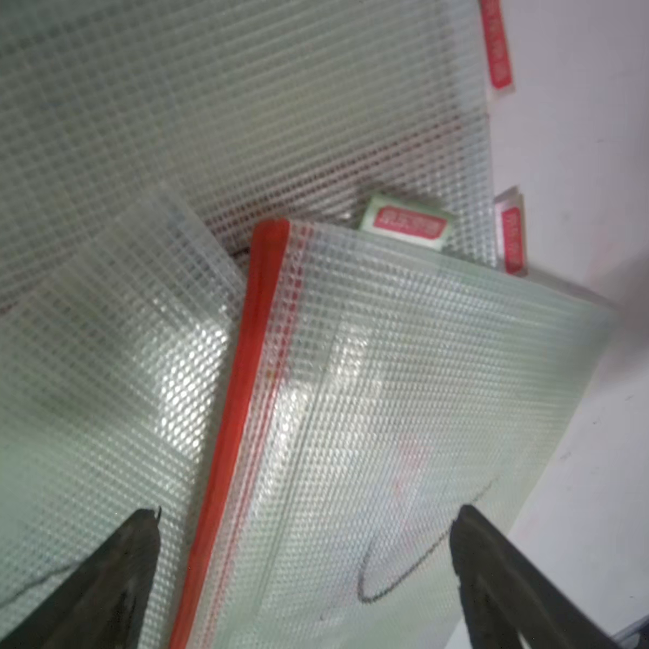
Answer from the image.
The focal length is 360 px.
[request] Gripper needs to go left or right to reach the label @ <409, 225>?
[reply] right
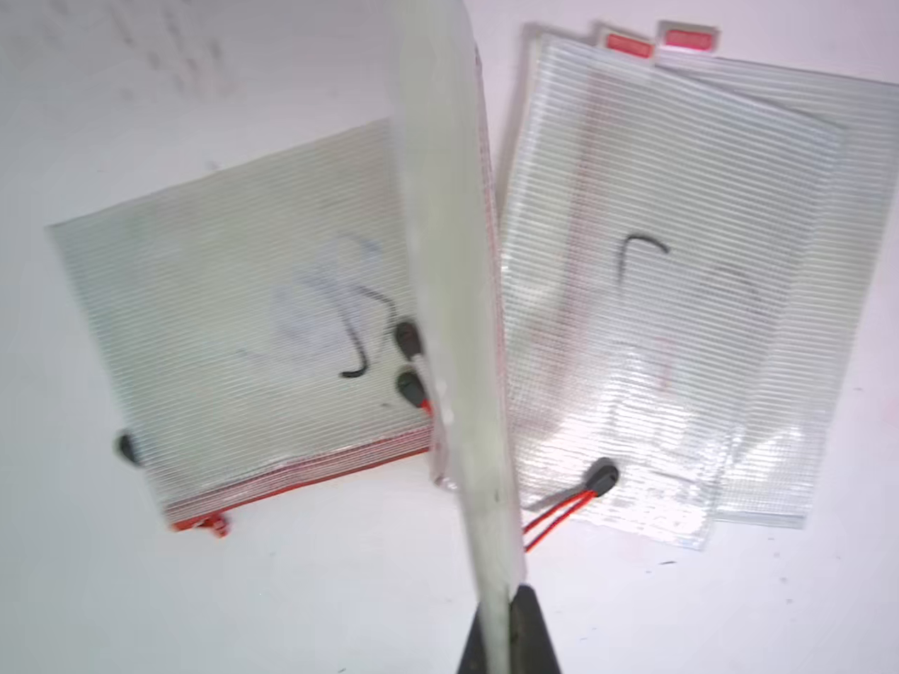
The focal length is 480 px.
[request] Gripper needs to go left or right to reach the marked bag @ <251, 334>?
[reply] left
